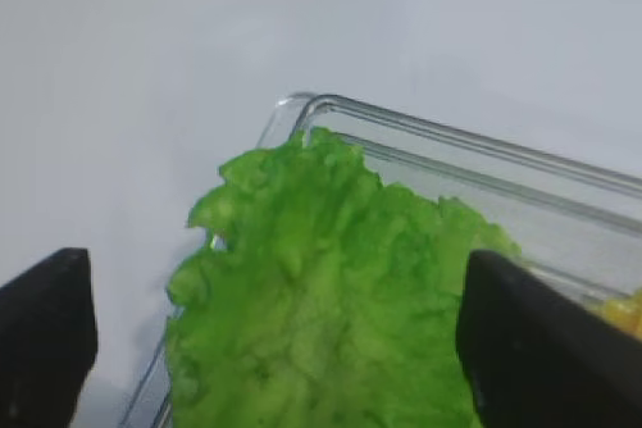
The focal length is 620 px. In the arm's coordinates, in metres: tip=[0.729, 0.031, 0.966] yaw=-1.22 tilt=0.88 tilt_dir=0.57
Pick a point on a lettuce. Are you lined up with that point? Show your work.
Lettuce: pixel (317, 378)
Where the gripper would land if it went straight down: (332, 358)
Gap right in the picture ≈ -0.004 m
Gap up in the picture ≈ -0.005 m
Picture right, in the arm's axes = (cos(yaw), sin(yaw)) = (cos(-1.22), sin(-1.22)) = (0.344, -0.939)
Picture up, in the arm's axes = (-sin(yaw), cos(yaw)) = (0.939, 0.344)
Move = gap right * picture right + gap up * picture up = -0.004 * (0.344, -0.939) + (-0.005) * (0.939, 0.344) = (-0.006, 0.002) m
Goal = tip + move = (0.729, 0.031) + (-0.006, 0.002) = (0.723, 0.033) m
Length of the move = sqrt((-0.006)^2 + 0.002^2) = 0.006 m
Lined up (within 0.02 m)? 0.006 < 0.02, so yes
